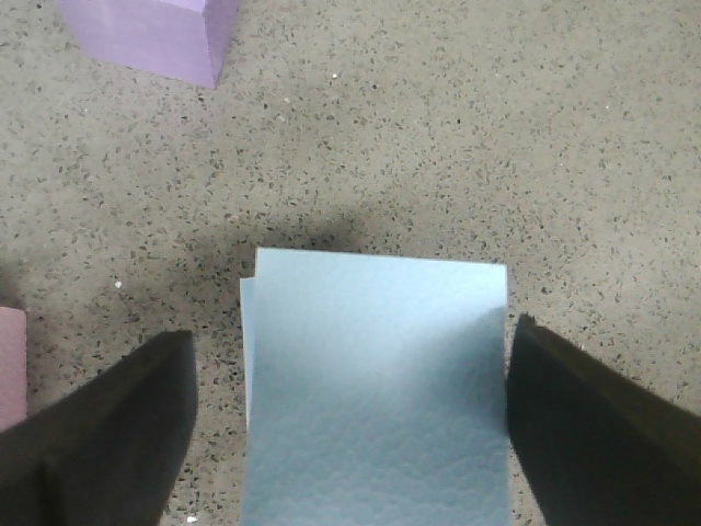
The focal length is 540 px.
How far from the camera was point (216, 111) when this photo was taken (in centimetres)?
25.2

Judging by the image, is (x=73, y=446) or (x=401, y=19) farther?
(x=401, y=19)

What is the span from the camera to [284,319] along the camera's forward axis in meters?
0.111

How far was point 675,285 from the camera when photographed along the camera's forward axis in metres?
0.276

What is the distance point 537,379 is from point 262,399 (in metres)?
0.053

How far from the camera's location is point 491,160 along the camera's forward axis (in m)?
0.272

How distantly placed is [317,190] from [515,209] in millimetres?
100

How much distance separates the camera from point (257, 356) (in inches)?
4.31

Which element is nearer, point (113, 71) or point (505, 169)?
point (113, 71)

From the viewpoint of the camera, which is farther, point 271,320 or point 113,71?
point 113,71

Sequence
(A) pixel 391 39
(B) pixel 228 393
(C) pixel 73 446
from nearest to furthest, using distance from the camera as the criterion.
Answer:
(C) pixel 73 446, (B) pixel 228 393, (A) pixel 391 39

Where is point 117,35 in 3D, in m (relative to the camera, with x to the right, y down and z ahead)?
(-0.096, -0.084, 0.224)

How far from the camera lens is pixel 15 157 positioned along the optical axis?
9.15 inches

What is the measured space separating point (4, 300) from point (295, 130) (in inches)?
5.60

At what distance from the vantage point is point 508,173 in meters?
0.272

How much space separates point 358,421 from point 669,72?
0.293 meters

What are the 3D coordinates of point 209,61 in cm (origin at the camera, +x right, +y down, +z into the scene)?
(-6.0, -7.5, 22.9)

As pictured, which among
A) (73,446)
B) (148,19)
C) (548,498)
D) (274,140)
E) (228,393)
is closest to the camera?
(73,446)

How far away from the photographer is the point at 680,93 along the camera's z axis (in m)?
0.301

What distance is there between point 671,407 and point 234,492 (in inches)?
7.42

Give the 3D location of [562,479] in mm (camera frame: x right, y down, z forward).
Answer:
(35, 40, 90)

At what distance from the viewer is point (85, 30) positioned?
22.4 centimetres

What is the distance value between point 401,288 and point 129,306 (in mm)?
157
